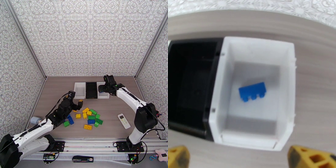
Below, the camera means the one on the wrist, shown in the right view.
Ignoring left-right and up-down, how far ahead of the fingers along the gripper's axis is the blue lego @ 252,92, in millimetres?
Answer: 141 mm
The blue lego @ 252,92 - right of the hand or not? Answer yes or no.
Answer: yes
